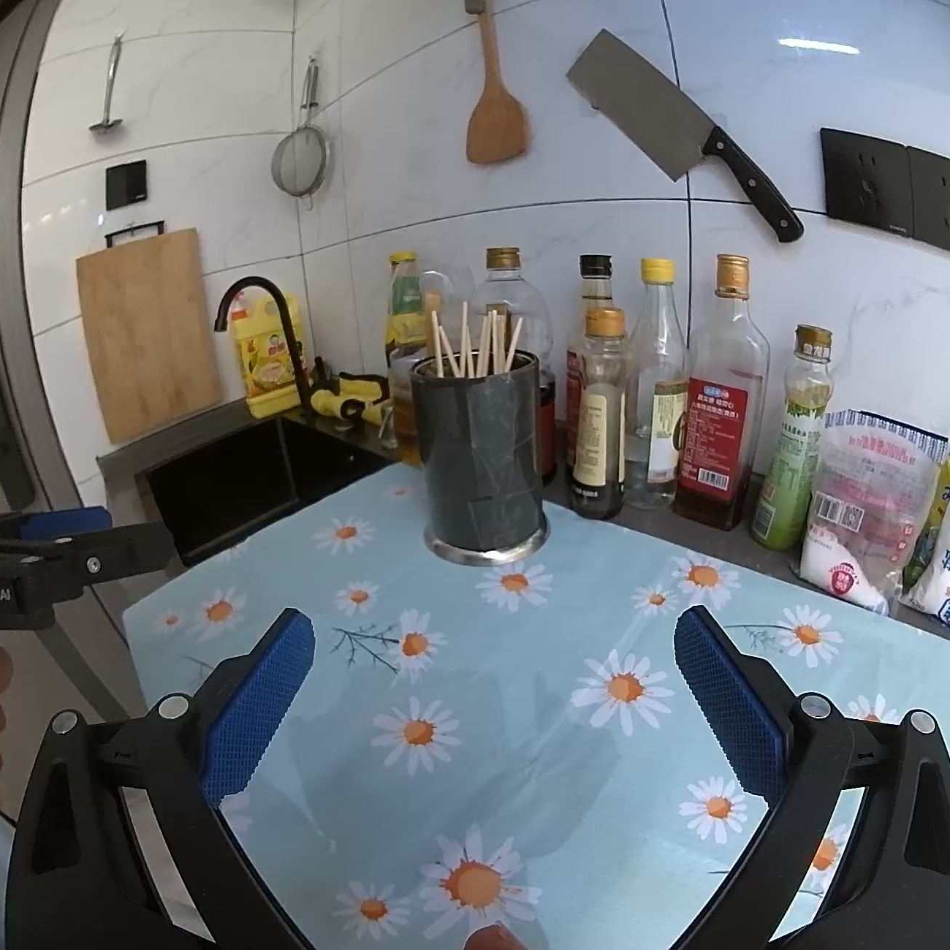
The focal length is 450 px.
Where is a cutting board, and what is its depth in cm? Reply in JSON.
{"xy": [142, 291], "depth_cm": 57.9}
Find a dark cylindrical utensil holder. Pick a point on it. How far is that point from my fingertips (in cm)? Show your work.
Where the fingertips would meet: at (492, 609), depth ≈ 12.9 cm
Dark cylindrical utensil holder: at (475, 427), depth ≈ 33.3 cm
Ahead = object depth − fingertip depth = 33.3 − 12.9 = 20.4 cm
Right of the fingertips ≈ -1.1 cm
Down from the fingertips ≈ -8.0 cm
Distance = √(ahead² + right² + down²) = √(20.4² + (-1.1)² + (-8.0)²) = 21.9 cm
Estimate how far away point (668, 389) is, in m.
0.381
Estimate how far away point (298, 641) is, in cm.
10.1
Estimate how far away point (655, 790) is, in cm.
19.3
